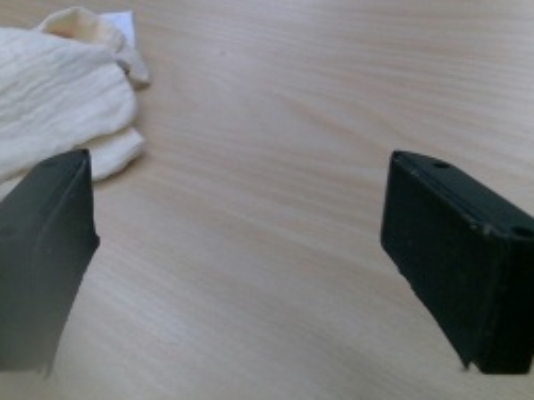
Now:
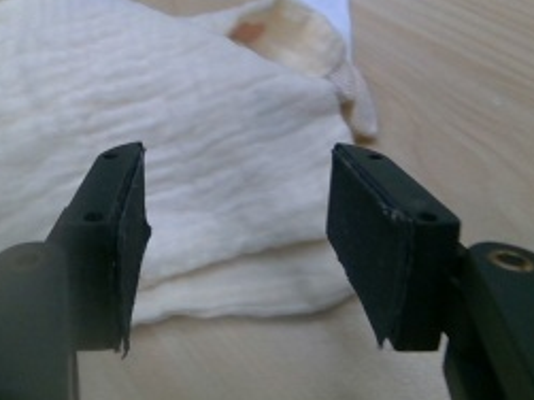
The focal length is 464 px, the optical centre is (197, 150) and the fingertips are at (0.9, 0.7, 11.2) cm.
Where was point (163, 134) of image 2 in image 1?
out of view
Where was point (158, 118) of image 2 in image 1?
out of view
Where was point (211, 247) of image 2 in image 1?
[34, 152]
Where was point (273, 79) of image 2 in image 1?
[68, 46]
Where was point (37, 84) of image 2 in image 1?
out of view
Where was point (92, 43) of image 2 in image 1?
out of view
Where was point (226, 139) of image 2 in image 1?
[40, 86]
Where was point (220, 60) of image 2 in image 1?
[32, 42]
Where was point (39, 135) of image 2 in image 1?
out of view
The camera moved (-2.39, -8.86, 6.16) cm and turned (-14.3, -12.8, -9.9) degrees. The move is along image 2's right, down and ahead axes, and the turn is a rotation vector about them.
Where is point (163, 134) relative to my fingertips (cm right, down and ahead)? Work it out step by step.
Same point in image 1: out of view, so can't triangulate
Depth ≈ 15.4 cm
Right of the camera = (x − centre x) × depth ÷ focal length = (163 − 197) × 15.4 ÷ 464 = -1.1 cm
Down from the camera = (y − centre y) × depth ÷ focal length = (134 − 150) × 15.4 ÷ 464 = -0.5 cm
From the fingertips = (right, down, depth) − fingertips = (-1.1, -0.5, 15.4) − (0.9, 0.7, 11.2) = (-2.0, -1.2, 4.2) cm
Would closing now pinch that exact spot? no
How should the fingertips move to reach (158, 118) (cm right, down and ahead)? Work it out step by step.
Same point in image 1: out of view, so can't triangulate
Depth ≈ 15.5 cm
Right of the camera = (x − centre x) × depth ÷ focal length = (158 − 197) × 15.5 ÷ 464 = -1.3 cm
Down from the camera = (y − centre y) × depth ÷ focal length = (118 − 150) × 15.5 ÷ 464 = -1.1 cm
From the fingertips = (right, down, depth) − fingertips = (-1.3, -1.1, 15.5) − (0.9, 0.7, 11.2) = (-2.2, -1.8, 4.3) cm
Would closing now pinch that exact spot? no
